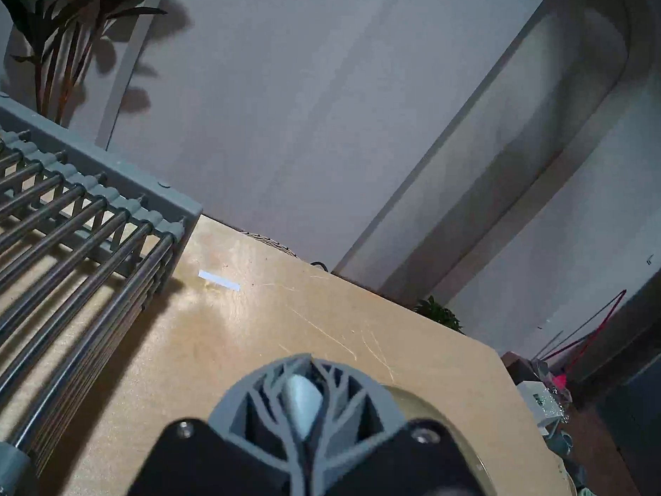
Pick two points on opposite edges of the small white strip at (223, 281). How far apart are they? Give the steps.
True span ~ 4.4 cm
Opposite edges: (198, 272), (240, 288)
Apparent span = sqrt((240 - 198)**2 + (288 - 272)**2) = 45 px
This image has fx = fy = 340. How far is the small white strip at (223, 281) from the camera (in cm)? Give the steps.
Distance = focal length * true span / apparent span = 340 * 4.4 / 45 = 33.2 cm
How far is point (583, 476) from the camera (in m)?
1.496
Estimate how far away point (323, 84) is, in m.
1.499
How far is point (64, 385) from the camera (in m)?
0.127
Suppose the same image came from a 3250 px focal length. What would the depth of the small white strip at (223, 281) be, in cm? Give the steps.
Distance = focal length * true span / apparent span = 3250 * 4.4 / 45 = 317.8 cm
